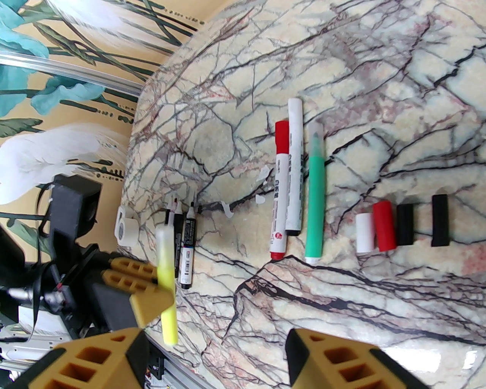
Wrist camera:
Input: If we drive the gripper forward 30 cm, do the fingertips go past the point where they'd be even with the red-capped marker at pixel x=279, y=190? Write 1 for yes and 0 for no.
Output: 1
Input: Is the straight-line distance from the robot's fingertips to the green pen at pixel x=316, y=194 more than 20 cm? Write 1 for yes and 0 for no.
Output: 0
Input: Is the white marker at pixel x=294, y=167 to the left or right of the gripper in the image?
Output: Right.
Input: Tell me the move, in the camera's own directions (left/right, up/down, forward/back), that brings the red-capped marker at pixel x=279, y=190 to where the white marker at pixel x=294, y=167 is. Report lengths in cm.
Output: Right: 1.3 cm, up: 2.2 cm and back: 0.8 cm.
